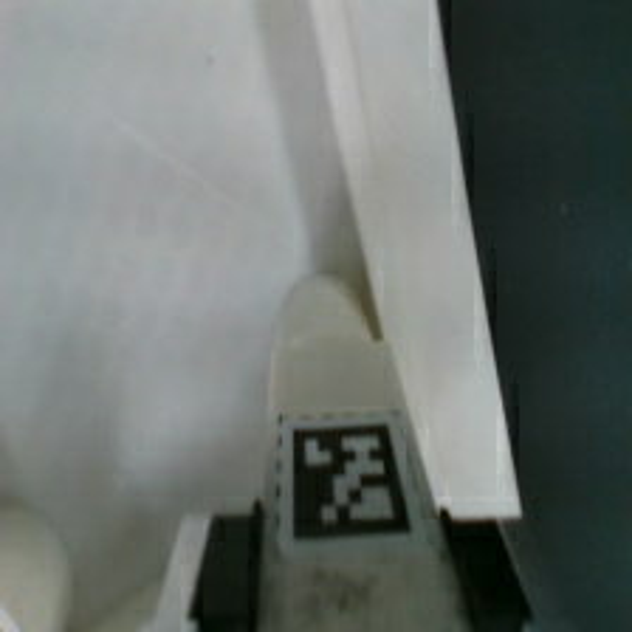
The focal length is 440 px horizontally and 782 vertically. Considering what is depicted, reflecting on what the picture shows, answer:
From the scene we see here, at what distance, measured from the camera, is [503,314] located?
153 millimetres

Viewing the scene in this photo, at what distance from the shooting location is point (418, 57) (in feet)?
0.358

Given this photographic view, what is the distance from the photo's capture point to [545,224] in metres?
0.149

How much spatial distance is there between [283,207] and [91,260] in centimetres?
6.1

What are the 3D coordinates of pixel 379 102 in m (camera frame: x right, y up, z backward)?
(0.015, 0.029, -0.111)

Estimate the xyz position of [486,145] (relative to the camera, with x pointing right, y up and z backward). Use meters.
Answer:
(0.053, 0.030, -0.143)

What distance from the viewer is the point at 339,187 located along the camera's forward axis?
14.0 centimetres

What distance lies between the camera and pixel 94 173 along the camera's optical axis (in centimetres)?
13.6

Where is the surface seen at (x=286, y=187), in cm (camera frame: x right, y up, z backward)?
(-1.1, 2.2, -13.9)

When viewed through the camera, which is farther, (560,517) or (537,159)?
(560,517)

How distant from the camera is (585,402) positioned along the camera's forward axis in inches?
6.34

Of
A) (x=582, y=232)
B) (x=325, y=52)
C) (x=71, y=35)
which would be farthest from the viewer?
(x=582, y=232)

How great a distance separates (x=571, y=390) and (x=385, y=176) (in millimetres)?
93

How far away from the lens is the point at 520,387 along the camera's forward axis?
159 millimetres

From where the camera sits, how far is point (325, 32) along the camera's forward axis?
107mm

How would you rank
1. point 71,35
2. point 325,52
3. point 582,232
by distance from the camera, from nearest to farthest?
point 325,52 → point 71,35 → point 582,232

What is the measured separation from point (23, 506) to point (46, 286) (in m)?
0.047

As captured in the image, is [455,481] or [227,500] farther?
[227,500]

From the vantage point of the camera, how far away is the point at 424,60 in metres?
0.109

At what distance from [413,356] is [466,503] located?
32 mm

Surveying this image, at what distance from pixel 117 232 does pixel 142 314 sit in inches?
0.64

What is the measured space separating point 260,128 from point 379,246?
4.4 cm

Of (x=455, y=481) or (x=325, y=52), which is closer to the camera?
(x=325, y=52)
